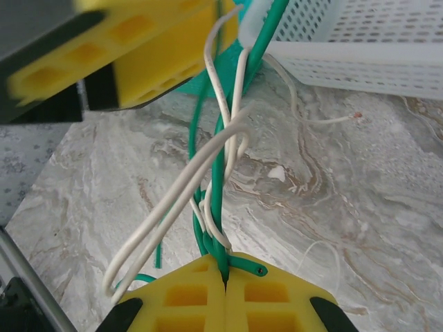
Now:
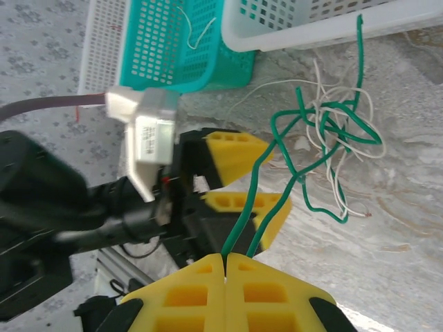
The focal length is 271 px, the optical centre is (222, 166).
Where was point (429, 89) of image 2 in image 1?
[418, 154]
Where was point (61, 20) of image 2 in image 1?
out of view
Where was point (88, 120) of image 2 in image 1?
hidden
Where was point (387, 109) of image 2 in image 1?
[374, 162]
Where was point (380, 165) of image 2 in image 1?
[354, 215]
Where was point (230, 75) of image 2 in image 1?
[227, 81]
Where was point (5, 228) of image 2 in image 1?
moved
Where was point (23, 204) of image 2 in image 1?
moved
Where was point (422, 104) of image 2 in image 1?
[408, 166]
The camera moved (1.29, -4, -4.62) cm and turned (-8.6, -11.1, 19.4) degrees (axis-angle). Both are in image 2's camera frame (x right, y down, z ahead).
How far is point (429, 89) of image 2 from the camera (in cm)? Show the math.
Same point in image 1: (418, 154)
Lens distortion: small
With the camera's turn undone = (418, 154) rotated by (8.6, 11.1, -19.4) degrees = (495, 17)
Parallax in y = 17 − 89 = -72 px
Pixels from centre = 17 − 166 = -149 px
Depth = (focal length × move down − pixels from centre × move ahead) ÷ parallax = (271 × (-4) − (-149) × (-4.62)) ÷ (-72) = (-1084 − 688.38) ÷ (-72) = -1772.38 ÷ (-72) = 24.6 cm
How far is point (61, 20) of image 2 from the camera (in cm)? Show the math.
Same point in image 1: out of view, so can't triangulate
Estimated depth ≈ 64.8 cm
